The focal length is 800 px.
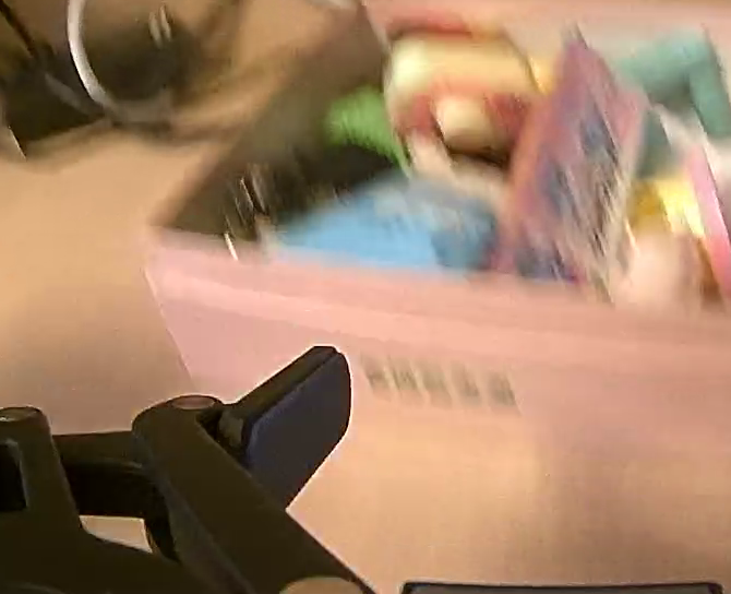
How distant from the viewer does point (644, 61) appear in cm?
31.4

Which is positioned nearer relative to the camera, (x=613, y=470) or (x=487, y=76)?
(x=613, y=470)

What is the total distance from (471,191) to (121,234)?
17.7 centimetres

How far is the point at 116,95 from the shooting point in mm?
411

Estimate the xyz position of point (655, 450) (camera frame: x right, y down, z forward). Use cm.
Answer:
(8.6, 4.9, 23.6)

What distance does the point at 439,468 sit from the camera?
25.1 centimetres

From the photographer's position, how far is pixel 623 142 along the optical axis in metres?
0.269

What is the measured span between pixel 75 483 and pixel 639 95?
253 millimetres

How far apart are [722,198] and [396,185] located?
114mm

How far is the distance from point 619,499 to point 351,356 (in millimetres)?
91

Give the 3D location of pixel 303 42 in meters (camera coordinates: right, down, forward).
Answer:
(-0.038, -0.141, 0.442)

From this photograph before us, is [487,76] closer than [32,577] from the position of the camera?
No

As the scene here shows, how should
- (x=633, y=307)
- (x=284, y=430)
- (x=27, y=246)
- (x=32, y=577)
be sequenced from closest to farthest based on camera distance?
(x=32, y=577) < (x=284, y=430) < (x=633, y=307) < (x=27, y=246)

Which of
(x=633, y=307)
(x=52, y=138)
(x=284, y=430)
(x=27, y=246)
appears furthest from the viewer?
(x=52, y=138)

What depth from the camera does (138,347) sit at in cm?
31.1

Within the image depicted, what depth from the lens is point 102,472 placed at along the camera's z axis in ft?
0.294

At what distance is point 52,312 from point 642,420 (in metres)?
0.242

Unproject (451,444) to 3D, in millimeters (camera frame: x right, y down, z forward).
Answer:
(26, 47, 257)

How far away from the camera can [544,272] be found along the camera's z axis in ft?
0.777

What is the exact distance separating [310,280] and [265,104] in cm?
10.3

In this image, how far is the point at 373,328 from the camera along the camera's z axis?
238 mm

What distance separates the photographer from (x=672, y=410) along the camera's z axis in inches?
8.66

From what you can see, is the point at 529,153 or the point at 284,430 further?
the point at 529,153
